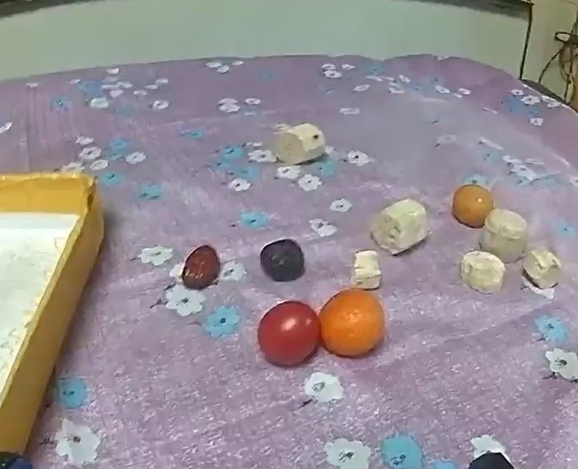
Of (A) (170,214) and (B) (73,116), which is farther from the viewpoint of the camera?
(B) (73,116)

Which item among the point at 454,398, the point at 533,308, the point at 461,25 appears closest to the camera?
the point at 454,398

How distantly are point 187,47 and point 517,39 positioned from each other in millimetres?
919

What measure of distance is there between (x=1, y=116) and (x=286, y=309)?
311 millimetres

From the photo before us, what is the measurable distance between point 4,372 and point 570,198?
409mm

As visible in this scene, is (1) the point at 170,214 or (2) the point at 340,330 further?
(1) the point at 170,214

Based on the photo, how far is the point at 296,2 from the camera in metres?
1.156

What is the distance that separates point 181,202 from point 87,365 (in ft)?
0.414

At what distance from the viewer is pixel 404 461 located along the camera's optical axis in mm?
187

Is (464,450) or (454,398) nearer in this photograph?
(464,450)

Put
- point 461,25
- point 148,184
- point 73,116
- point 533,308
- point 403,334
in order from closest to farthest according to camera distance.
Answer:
point 403,334 → point 533,308 → point 148,184 → point 73,116 → point 461,25

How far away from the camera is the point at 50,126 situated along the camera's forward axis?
359 mm

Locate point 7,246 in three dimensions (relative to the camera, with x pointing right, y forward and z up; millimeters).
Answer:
(-152, 248, -3)

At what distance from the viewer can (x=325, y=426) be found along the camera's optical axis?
0.641ft

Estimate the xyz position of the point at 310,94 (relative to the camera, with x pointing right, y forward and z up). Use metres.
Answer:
(0.021, 0.453, 0.127)

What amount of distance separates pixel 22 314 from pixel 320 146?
0.737 feet

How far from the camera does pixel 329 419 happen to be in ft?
0.651

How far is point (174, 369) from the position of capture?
20.7 cm

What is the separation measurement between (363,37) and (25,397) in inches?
49.06

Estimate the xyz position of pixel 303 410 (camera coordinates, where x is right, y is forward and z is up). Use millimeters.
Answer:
(6, 200, -72)

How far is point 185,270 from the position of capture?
245mm

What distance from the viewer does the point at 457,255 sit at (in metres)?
0.299

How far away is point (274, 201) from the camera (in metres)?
0.311
